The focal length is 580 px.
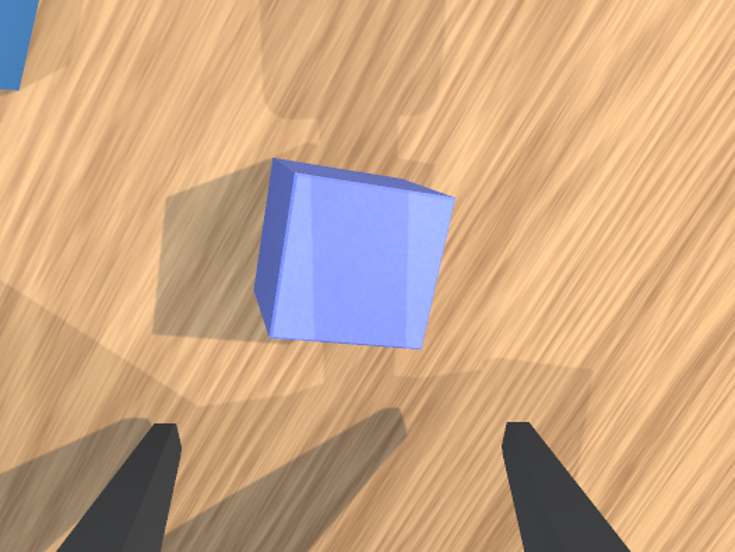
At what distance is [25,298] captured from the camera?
10.6cm

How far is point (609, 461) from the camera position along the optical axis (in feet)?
0.522

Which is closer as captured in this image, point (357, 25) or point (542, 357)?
point (357, 25)

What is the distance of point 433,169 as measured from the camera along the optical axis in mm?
122

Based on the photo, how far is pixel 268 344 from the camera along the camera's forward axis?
0.123 meters

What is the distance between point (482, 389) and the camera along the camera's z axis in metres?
0.141

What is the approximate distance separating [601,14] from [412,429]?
99 millimetres

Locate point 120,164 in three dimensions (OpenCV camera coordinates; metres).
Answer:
(-0.045, -0.020, 0.105)

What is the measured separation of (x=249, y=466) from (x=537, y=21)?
11.2 centimetres

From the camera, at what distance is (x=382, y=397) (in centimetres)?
13.4

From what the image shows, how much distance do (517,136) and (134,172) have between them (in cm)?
7.8

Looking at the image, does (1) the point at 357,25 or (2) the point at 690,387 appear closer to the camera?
(1) the point at 357,25

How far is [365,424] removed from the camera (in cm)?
13.5

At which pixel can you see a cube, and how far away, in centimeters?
(350, 256), 9.3 centimeters

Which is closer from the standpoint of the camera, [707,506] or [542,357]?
[542,357]

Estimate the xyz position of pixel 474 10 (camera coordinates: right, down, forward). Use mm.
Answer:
(21, -52, 115)

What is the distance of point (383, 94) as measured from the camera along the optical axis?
11.5 centimetres

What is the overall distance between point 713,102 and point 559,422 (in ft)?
0.274
